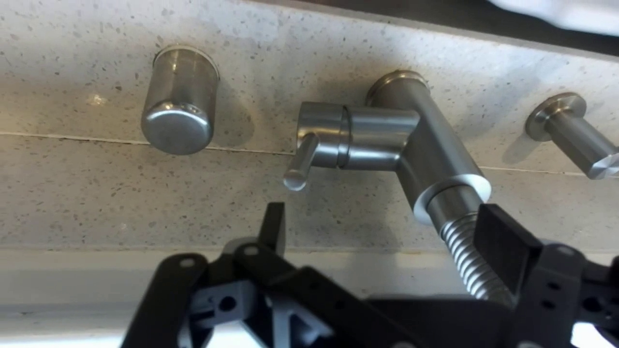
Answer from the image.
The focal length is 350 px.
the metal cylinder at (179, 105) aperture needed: 4.0 cm.
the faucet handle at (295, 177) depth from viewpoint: 17.6 cm.
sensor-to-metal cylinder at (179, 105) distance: 20.8 cm.
